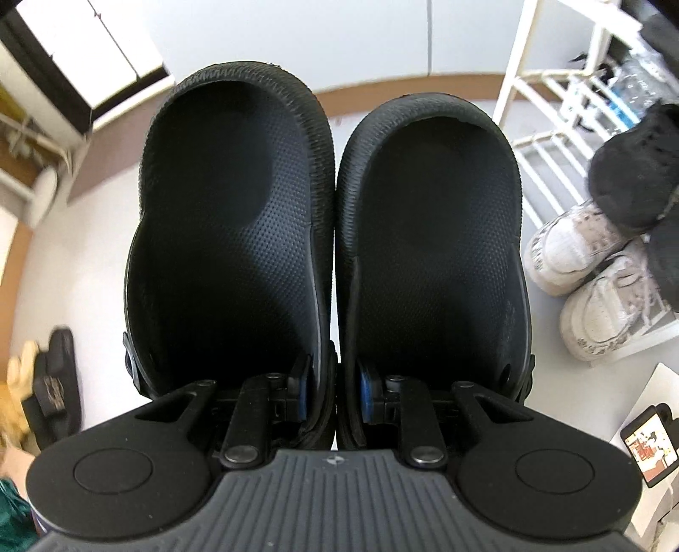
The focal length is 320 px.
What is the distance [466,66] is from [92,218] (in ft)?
3.48

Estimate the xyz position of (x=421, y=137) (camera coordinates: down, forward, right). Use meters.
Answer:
(-0.062, 0.117, 0.035)

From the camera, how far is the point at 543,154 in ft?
1.70

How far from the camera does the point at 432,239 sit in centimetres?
13.3

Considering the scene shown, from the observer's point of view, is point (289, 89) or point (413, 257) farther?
point (413, 257)

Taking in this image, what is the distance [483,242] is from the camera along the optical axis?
0.420ft

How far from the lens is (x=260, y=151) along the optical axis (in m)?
0.12

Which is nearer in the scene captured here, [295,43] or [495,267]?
[495,267]

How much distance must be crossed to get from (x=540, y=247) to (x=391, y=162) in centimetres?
37.1

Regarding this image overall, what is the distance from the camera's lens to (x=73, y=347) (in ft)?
1.75

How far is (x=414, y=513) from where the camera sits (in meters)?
0.04

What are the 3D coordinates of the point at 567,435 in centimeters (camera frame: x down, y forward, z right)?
(3.5, 5.3, 5.4)

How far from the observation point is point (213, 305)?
130 mm

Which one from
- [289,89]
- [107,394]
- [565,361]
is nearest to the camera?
[289,89]

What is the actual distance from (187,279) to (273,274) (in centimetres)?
3.9

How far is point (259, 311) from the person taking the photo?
0.13 meters

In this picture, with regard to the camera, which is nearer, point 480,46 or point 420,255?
point 420,255

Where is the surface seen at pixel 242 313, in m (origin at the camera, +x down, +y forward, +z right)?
(0.012, 0.133, -0.042)

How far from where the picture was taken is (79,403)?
1.606 feet

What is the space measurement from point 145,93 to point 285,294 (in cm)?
124.7

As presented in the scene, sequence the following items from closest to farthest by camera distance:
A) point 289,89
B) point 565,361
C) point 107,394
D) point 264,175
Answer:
point 289,89 → point 264,175 → point 565,361 → point 107,394

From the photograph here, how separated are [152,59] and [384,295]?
122.6cm

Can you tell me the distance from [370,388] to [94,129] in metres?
1.47
